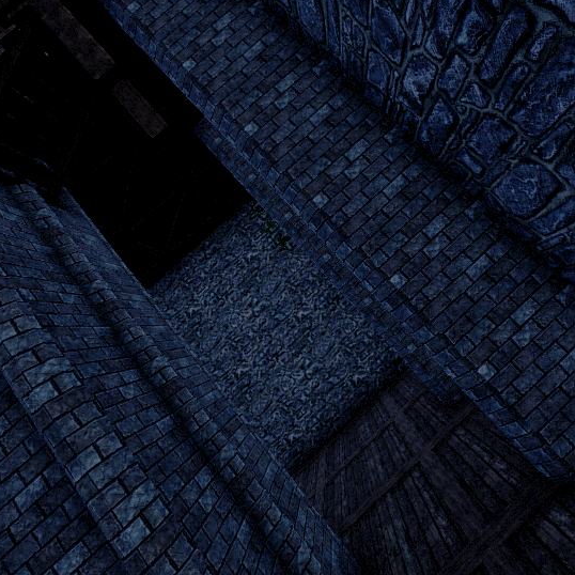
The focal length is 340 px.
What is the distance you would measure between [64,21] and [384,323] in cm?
800

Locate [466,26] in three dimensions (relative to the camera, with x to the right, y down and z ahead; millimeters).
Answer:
(1507, -2199, 2681)

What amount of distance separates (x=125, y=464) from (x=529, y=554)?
4272 mm

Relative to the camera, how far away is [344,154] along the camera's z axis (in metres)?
4.64

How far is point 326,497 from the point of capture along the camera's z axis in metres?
9.29

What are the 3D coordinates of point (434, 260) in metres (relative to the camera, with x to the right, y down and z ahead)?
(1.91, -0.36, 4.33)

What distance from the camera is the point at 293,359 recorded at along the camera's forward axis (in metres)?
14.6

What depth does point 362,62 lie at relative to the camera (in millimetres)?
4158

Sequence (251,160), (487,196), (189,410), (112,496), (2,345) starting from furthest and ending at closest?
(251,160), (189,410), (487,196), (2,345), (112,496)

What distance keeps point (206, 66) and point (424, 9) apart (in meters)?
3.41

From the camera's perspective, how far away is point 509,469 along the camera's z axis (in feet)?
16.1

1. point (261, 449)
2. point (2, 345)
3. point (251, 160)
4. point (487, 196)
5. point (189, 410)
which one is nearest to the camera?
point (2, 345)

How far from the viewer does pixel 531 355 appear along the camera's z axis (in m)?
4.06

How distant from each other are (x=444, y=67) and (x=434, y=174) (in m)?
1.47

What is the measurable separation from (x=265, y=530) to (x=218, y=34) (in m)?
6.93

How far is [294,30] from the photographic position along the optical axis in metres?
4.93

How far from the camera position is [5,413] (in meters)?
3.78

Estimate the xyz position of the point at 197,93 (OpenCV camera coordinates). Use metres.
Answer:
(-1.38, -2.99, 5.15)

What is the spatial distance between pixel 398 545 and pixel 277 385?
932cm

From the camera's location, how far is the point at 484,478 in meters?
5.17

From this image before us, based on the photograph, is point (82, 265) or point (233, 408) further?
point (233, 408)

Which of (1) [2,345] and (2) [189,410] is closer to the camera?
(1) [2,345]

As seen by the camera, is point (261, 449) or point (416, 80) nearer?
point (416, 80)
